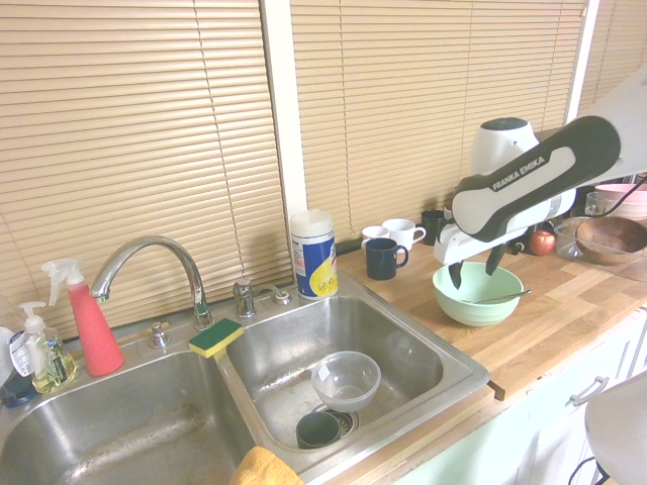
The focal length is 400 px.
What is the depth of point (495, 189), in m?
0.53
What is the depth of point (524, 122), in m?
0.61
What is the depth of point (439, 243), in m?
0.73
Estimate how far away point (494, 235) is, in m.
0.56
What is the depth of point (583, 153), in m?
0.42
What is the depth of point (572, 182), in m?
0.44
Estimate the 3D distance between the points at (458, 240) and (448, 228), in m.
0.03
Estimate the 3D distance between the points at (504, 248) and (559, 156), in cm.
38.6
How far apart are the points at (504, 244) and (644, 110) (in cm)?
43.2
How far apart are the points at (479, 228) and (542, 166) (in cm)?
12.9
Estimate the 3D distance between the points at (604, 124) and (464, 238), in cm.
34.3
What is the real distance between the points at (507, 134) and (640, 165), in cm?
21.8
